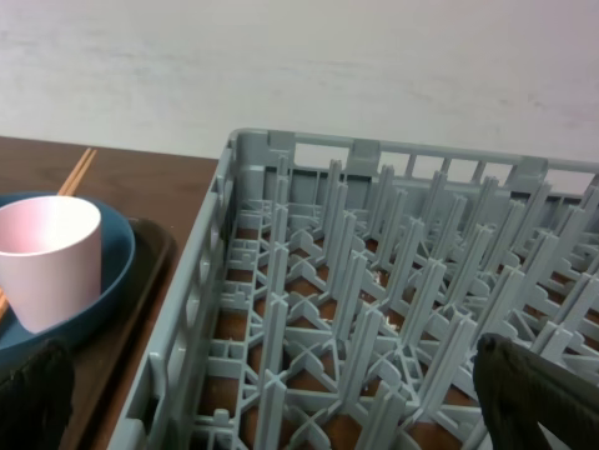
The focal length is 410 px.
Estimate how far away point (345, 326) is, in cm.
30.0
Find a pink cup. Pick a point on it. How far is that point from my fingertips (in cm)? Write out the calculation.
Where the fingertips would meet: pixel (263, 372), depth ≈ 9.5 cm
Pink cup: pixel (39, 236), depth ≈ 30.4 cm
Forward = object depth - fingertip depth = 30.4 - 9.5 = 20.9 cm
Right of the fingertips ≈ -17.0 cm
Down from the fingertips ≈ -2.5 cm
Straight-line distance = sqrt(forward^2 + right^2 + down^2) = sqrt(20.9^2 + (-17.0)^2 + (-2.5)^2) = 27.1 cm
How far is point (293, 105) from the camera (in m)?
0.554
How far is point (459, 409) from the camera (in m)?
0.258
